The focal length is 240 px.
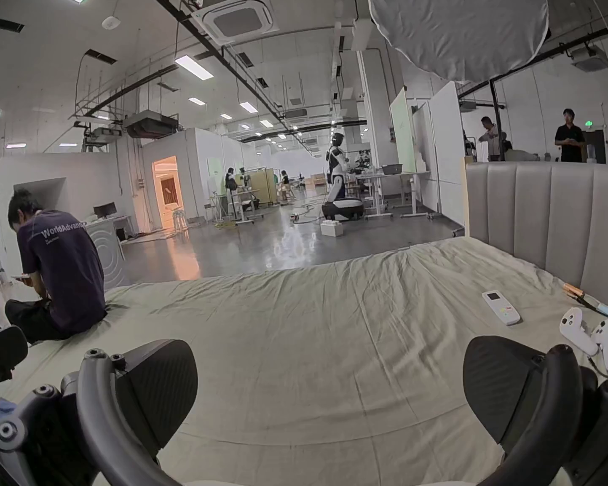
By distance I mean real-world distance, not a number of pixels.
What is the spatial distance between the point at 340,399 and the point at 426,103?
382.5 cm

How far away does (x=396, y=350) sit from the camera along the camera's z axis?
1.478 ft

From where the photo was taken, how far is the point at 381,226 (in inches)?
132.12

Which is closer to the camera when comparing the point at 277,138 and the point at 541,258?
the point at 541,258

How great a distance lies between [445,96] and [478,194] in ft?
7.231

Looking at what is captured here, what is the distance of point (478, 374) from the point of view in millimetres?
66

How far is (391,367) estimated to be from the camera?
1.349 ft

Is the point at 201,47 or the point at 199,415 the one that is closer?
the point at 199,415

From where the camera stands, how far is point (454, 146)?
2282 mm

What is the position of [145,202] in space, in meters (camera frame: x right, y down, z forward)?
(-5.176, -1.193, 6.672)

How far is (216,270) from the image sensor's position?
2.825m

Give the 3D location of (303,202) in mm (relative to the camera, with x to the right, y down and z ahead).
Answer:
(-32, -1118, 6614)

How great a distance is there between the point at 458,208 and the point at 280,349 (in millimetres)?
2880

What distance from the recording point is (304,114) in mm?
6821

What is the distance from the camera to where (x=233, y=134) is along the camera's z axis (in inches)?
281.01

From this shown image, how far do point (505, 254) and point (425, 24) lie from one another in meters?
1.063

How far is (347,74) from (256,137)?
3400 millimetres

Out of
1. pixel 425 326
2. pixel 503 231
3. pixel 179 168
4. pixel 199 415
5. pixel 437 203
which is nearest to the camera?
pixel 199 415

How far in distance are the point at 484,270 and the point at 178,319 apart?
1047 mm

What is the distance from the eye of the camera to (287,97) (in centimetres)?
688.9

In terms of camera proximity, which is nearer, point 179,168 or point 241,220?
point 241,220

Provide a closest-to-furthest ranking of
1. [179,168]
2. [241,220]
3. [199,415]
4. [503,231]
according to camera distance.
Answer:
[199,415] → [503,231] → [241,220] → [179,168]

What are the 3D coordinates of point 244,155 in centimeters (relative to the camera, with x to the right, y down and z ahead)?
(-194.1, -273.5, 711.7)
